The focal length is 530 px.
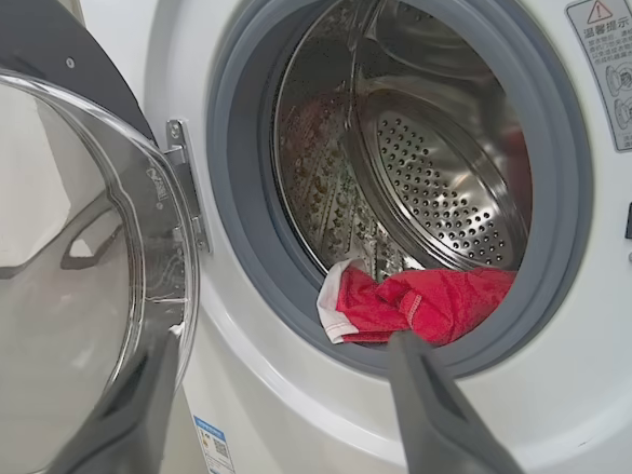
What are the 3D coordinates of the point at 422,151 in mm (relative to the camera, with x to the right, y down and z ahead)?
(134, -107, 690)

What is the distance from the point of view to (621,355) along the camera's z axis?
32.5 cm

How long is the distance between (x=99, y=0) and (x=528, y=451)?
51.0 centimetres

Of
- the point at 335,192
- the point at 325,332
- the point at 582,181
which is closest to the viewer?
the point at 582,181

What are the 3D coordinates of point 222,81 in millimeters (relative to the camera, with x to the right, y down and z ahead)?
(-78, -129, 441)

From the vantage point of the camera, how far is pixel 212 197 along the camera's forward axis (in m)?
0.51

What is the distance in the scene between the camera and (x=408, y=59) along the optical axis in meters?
0.64

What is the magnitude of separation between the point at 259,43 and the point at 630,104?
25.0cm

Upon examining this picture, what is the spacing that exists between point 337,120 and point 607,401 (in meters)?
0.46

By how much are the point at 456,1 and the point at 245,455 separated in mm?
524

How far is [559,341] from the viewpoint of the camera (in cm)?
34.8

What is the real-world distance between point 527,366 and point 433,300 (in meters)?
0.10

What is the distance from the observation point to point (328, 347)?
1.596 ft

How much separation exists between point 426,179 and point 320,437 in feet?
1.17

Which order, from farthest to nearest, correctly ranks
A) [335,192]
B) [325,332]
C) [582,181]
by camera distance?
[335,192]
[325,332]
[582,181]

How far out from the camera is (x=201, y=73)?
455 mm

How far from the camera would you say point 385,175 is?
72.8 centimetres

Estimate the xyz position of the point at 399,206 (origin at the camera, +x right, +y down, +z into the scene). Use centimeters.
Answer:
(11.0, -3.9, 72.4)

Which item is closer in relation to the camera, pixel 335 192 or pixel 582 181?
pixel 582 181

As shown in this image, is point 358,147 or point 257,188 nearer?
point 257,188

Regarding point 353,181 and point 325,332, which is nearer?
point 325,332

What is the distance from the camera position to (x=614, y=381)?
332 millimetres

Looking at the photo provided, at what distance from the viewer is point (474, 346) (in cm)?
39.0
